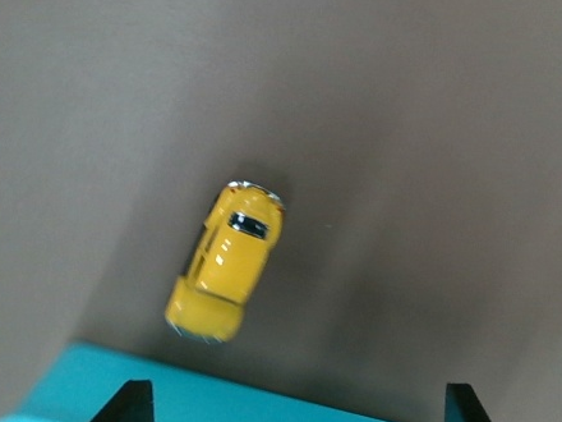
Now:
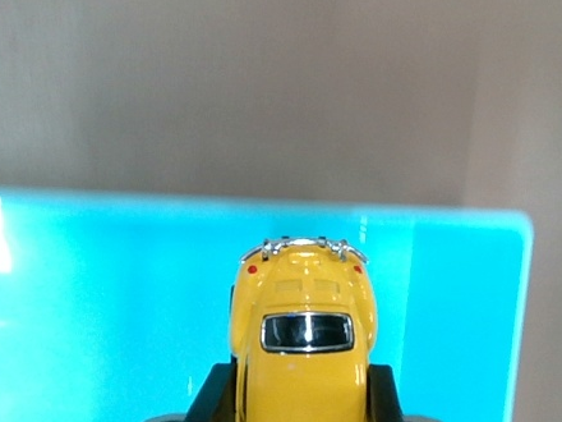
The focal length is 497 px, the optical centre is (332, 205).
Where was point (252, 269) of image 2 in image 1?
moved
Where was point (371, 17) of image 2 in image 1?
[443, 293]
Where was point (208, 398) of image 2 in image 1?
on the gripper
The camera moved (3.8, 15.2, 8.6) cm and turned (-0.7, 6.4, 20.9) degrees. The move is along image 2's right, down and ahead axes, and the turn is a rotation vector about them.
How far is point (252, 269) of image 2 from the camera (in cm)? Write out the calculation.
Match in image 1: it moved, so can't triangulate
Depth by eye ~ 15.2 cm
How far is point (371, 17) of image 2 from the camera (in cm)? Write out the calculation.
Match in image 1: (443, 293)
Lens distortion: small
Corrected for the turn = (443, 293) rotated by (0.7, -6.4, -20.9) degrees = (409, 251)
Disparity in y = 251 - 17 = 234 px
Pixels from centre = 251 - 205 = 46 px
Depth = (focal length * move down - pixels from centre * move ahead) / disparity = (497 * 15.2 - 46 * 8.6) / 234 = (7554.4 - 395.6) / 234 = 7158.8 / 234 = 30.6 cm
